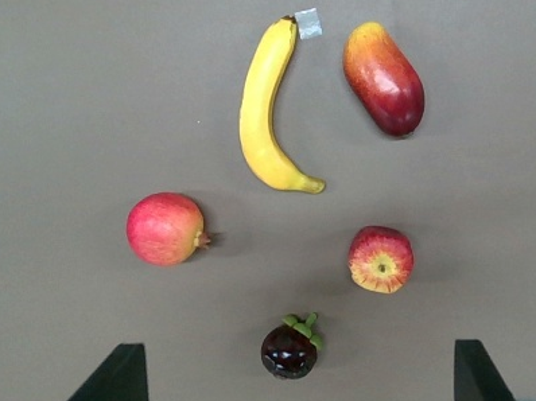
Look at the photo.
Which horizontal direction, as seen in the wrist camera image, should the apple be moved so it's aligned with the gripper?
Left

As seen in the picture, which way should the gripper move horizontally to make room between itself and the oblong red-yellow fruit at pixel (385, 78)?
Left

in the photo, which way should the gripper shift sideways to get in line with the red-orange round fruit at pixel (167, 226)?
Left

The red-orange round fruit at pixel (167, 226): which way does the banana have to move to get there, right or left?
Left

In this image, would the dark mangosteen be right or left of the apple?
Left

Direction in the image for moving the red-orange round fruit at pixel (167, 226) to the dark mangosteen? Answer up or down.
Down

